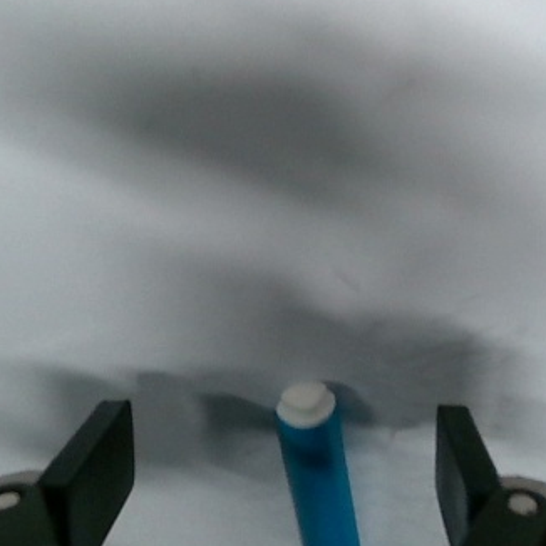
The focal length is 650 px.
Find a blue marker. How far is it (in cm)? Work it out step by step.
Position in the image: (320, 494)
Edge pixels: (292, 494), (350, 485)
Size in pixels = √((350 − 292)² + (494 − 485)²) = 59 px
Actual size ≈ 1.5 cm
Depth = focal length × actual size / size in pixels = 650 × 1.5 / 59 = 16.5 cm
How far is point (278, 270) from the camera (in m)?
0.164
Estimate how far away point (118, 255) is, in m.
0.162
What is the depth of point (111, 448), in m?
0.138
